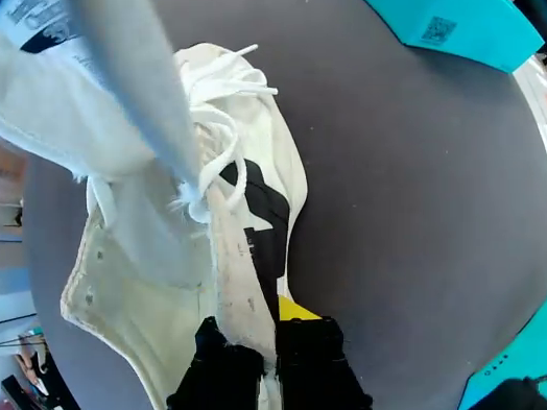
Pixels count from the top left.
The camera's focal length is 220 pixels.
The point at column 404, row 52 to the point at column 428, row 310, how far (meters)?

Around 0.270 m, point to point.

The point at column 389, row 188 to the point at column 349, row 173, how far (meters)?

Around 0.036 m, point to point.

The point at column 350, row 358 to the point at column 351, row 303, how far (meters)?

Around 0.053 m, point to point.

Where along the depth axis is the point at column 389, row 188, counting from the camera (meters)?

That's 0.158 m.

